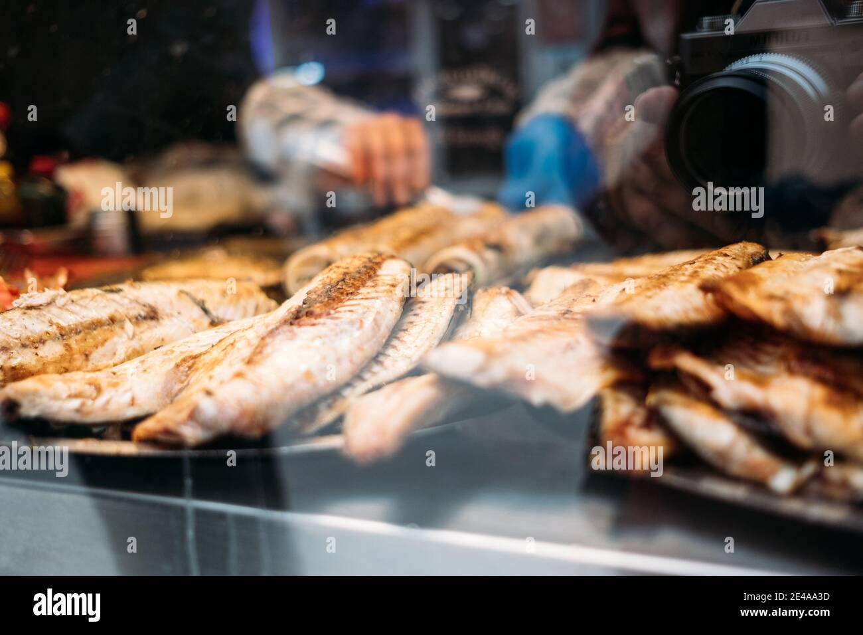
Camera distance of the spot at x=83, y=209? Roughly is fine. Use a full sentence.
Seen from the camera, the spot at x=83, y=209 lies at a depth of 41in.
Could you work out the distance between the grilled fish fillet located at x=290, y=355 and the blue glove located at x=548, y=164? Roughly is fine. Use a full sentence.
The vector from the grilled fish fillet located at x=290, y=355 to the blue glove located at x=548, y=164 has a length of 22in.
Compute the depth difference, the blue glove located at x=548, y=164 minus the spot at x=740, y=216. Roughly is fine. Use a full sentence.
Measured from the camera, the blue glove located at x=548, y=164 sits behind the spot at x=740, y=216 by 15in.
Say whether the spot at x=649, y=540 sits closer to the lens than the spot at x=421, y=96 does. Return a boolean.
True
